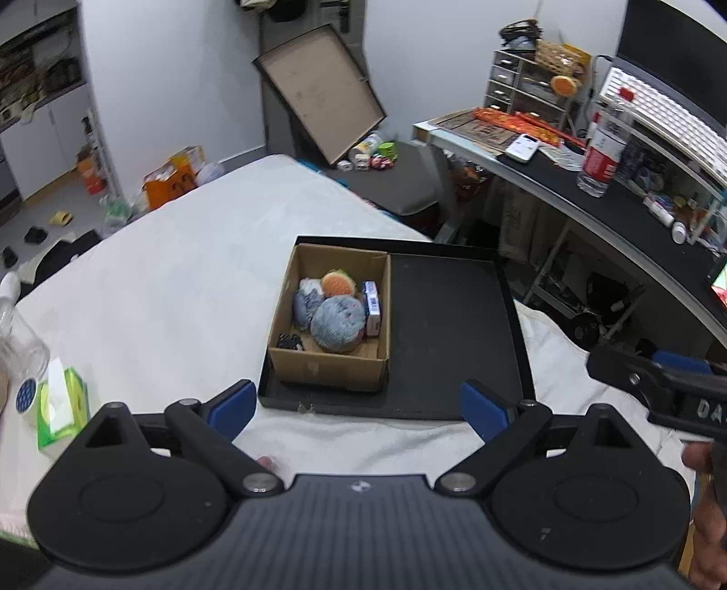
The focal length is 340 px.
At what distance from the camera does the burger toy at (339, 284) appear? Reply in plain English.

Relative to the camera, the burger toy at (339, 284) sits at a depth of 21.5 inches.

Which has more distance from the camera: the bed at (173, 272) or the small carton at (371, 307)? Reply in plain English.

Between the small carton at (371, 307) and the bed at (173, 272), the object deeper in the scene is the bed.

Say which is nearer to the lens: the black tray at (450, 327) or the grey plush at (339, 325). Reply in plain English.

Weighing the black tray at (450, 327) against the grey plush at (339, 325) for camera distance, the nearer is the grey plush.

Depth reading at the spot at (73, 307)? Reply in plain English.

From the lens, the spot at (73, 307) is about 21.5 inches away.

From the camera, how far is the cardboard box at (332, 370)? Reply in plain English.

The cardboard box at (332, 370) has a depth from the camera of 17.0 inches.

